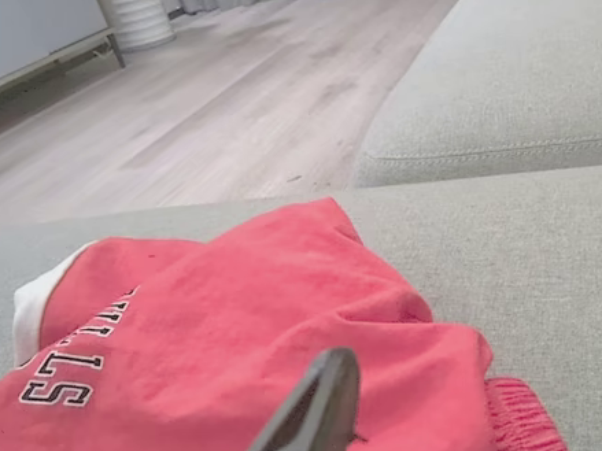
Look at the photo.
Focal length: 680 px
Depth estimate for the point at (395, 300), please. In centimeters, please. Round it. Close to 25 centimeters.
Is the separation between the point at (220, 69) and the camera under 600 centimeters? yes
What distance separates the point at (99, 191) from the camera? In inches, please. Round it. It's roughly 74 inches from the lens.
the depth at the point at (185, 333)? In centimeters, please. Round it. I'd say 27 centimeters.
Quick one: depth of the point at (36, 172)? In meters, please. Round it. Approximately 2.16 meters.
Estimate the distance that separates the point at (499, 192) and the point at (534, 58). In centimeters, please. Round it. They're about 34 centimeters apart.
